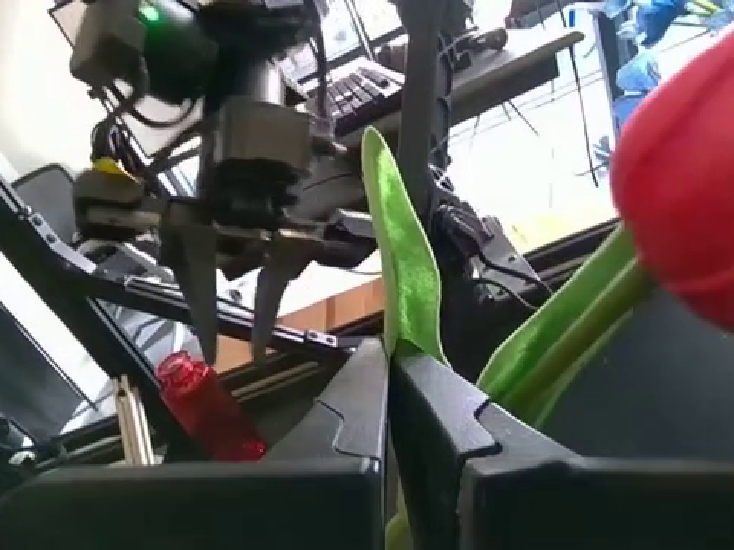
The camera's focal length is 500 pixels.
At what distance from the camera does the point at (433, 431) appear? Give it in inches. Along the camera's viewing axis, the point at (433, 431) is 2.8 inches out.
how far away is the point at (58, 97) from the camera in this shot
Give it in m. The range from the camera to the point at (58, 97) is 2.891 metres.
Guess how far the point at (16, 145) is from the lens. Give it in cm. The depth of the point at (16, 145) is 298.7 centimetres.
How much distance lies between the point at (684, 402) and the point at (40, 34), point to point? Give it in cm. The 3D distance between the point at (684, 402) and the point at (40, 34) comes to 348.2 centimetres.
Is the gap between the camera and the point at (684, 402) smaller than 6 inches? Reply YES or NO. NO
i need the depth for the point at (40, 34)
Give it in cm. Relative to the camera, the point at (40, 34) sits at a depth of 273.5 centimetres.
